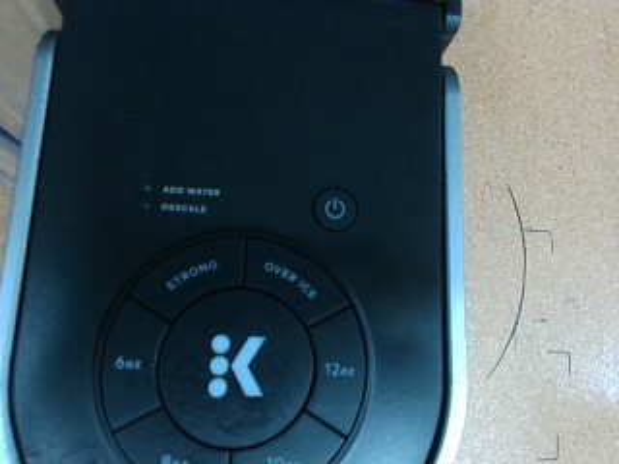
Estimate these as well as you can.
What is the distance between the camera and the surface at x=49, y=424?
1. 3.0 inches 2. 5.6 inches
2
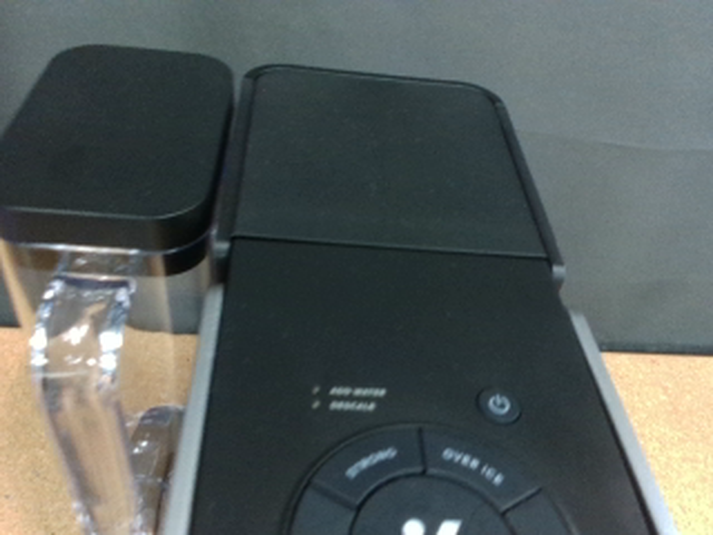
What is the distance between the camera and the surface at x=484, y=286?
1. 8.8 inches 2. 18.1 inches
1
